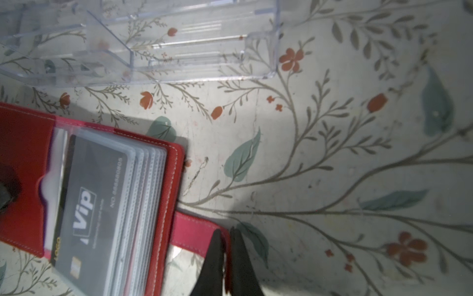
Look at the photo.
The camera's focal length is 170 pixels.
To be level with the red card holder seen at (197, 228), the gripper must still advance 0.009 metres.
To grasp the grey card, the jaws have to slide left.
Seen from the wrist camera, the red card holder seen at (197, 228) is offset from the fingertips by 0.021 metres left.
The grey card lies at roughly 0.100 metres from the camera.
